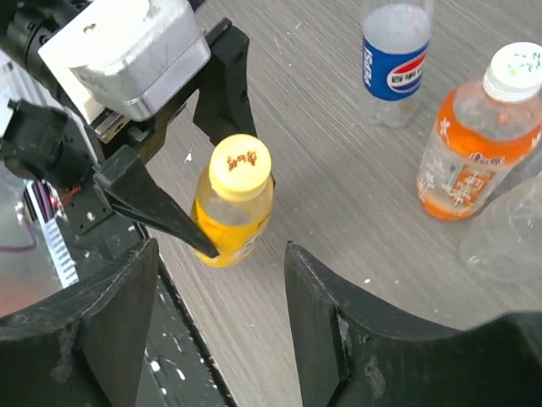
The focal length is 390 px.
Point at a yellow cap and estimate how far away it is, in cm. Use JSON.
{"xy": [242, 164], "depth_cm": 19.0}
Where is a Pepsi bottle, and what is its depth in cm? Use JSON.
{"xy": [396, 16], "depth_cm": 31.5}
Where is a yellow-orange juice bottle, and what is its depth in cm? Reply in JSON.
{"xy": [234, 191], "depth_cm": 19.0}
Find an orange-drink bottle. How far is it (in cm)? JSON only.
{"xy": [490, 117], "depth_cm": 25.4}
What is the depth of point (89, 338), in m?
0.077
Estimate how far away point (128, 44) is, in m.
0.130
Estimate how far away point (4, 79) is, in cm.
71.0
